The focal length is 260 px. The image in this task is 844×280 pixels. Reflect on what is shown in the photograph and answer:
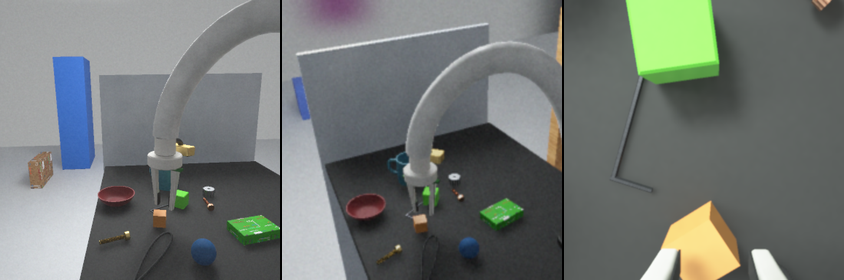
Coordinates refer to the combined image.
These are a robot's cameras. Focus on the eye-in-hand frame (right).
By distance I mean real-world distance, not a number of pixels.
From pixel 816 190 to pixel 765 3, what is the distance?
0.394ft

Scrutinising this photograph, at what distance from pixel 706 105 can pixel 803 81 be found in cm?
6.1

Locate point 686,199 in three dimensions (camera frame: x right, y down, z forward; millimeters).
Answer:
(-11, 39, 173)

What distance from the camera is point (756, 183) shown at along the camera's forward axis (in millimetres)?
170

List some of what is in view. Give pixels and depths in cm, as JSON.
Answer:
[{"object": "cube", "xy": [703, 247], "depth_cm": 14.3}, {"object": "block", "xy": [673, 30], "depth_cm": 12.6}, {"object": "hex key", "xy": [625, 140], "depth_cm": 16.8}]

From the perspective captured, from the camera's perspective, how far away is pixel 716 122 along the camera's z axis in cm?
16.8

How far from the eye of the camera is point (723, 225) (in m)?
0.163

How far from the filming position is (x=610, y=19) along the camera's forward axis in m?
0.166

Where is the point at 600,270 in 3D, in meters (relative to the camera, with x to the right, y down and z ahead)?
(-0.071, 0.089, 0.181)

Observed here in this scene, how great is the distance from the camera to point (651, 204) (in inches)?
6.88

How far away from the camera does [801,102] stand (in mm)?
164

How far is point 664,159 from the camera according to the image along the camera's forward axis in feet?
0.563

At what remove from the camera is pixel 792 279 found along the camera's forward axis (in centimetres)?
16.9
